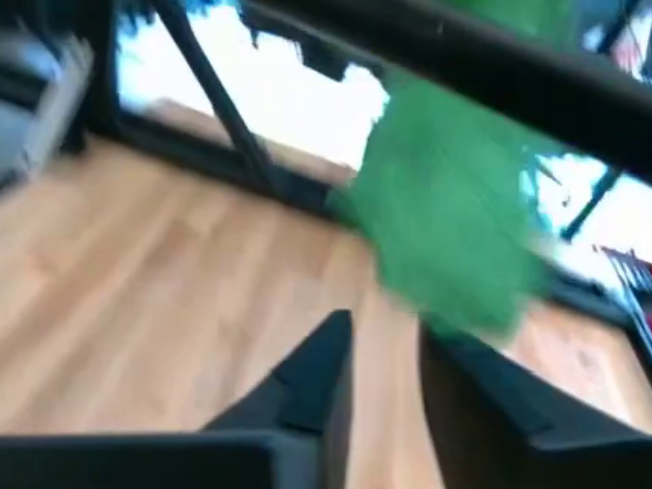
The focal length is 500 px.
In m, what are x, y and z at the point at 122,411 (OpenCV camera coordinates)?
(-0.140, 0.115, 0.343)

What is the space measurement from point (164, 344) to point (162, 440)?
0.386 meters

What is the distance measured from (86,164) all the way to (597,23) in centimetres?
122.3

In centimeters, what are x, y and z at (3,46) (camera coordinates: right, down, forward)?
(-39.8, -24.4, 61.8)

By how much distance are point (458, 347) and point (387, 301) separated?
1.465 feet

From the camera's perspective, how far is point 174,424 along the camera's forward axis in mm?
348

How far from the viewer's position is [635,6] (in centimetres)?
113.9

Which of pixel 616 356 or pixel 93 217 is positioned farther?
pixel 616 356

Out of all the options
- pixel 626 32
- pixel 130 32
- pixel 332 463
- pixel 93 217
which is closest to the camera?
pixel 332 463

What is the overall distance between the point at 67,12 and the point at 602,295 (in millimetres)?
742

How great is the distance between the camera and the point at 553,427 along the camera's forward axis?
58 millimetres

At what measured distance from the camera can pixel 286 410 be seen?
64mm

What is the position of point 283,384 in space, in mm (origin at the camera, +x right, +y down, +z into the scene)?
(-6, 20, 71)

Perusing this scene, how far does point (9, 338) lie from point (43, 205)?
0.163m

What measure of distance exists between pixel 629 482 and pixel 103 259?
0.466 meters

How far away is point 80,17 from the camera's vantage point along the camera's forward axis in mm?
520

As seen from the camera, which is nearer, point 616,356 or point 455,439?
point 455,439

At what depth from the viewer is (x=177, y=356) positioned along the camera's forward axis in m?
0.393

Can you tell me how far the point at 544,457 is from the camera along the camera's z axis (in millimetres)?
52

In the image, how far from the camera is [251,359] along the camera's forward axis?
1.352 ft

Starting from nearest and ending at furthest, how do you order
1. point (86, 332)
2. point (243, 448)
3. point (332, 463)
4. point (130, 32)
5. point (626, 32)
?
point (243, 448), point (332, 463), point (86, 332), point (130, 32), point (626, 32)

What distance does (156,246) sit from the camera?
18.97 inches

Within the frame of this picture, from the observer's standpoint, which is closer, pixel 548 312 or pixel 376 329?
pixel 376 329
